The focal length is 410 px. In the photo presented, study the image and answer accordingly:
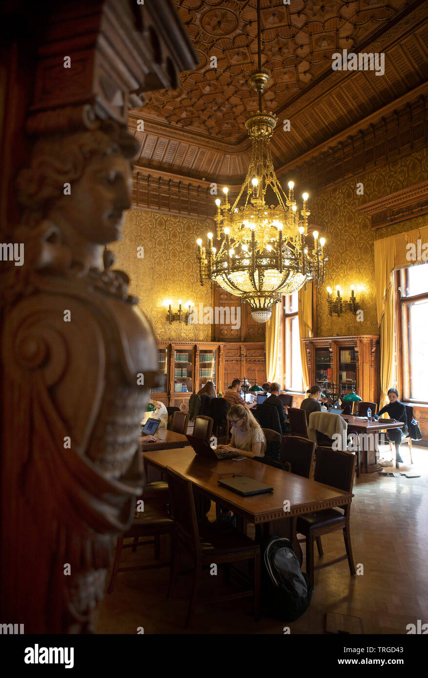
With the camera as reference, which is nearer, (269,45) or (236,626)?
(236,626)

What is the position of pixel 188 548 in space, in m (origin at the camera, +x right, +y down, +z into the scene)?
(-0.18, 1.50, 2.90)

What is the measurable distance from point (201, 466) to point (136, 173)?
363 inches

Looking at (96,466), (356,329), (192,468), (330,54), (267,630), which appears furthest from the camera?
(356,329)

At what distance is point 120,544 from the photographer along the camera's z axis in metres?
3.24

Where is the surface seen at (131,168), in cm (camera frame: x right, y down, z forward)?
(-17, -34, 82)

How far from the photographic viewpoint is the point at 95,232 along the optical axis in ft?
2.42

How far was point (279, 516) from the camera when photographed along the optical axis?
2633 mm

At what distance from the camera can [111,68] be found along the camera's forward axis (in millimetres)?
782

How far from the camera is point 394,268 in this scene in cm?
820

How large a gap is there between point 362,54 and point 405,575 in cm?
838

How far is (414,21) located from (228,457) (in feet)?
24.6

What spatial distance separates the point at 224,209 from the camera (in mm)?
5535

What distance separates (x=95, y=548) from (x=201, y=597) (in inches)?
112

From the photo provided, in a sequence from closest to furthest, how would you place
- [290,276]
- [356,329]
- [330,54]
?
[290,276]
[330,54]
[356,329]

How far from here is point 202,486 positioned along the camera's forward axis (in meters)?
3.12

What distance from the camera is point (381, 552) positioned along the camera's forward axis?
3.74 metres

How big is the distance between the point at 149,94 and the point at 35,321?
973 cm

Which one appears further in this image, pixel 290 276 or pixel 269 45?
pixel 269 45

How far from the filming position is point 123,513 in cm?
73

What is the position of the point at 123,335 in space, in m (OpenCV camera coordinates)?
(-0.15, -0.01, 0.69)

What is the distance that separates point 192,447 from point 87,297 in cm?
408

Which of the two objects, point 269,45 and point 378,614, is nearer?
point 378,614
